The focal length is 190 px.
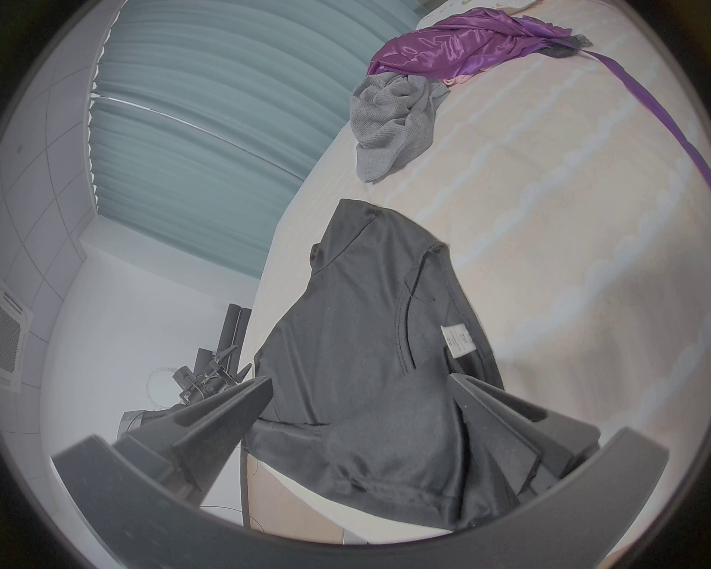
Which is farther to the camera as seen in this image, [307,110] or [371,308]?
[307,110]

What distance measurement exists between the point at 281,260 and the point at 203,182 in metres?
1.508

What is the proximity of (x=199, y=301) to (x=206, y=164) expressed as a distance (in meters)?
1.573

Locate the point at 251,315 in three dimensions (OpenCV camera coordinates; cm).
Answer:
(-57.2, 16.9, 97.4)

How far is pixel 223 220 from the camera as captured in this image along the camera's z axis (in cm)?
173.6

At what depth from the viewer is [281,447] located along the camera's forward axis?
260 millimetres

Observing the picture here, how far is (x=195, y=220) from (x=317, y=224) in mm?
2079

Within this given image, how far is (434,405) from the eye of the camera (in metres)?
0.120

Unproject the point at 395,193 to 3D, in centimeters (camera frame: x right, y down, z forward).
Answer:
(5.9, -13.2, 25.8)

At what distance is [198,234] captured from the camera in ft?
5.977

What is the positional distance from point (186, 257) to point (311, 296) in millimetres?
2654

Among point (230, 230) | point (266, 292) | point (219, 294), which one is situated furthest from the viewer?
point (219, 294)

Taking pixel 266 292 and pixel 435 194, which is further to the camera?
pixel 266 292

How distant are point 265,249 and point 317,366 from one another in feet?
7.196

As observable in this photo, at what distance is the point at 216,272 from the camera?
2219 millimetres

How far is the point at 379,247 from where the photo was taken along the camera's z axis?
0.236 meters

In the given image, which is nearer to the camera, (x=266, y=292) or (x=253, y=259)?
(x=266, y=292)

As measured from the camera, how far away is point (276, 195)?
5.152 feet

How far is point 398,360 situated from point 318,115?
1.581 meters

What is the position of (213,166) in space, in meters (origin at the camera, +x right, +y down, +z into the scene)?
(-1.218, -1.016, 1.246)

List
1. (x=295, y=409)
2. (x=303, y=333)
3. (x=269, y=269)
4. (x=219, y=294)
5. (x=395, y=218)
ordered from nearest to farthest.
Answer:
(x=395, y=218)
(x=295, y=409)
(x=303, y=333)
(x=269, y=269)
(x=219, y=294)

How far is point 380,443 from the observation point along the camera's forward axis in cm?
14.0

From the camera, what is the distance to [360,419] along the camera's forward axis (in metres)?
0.167
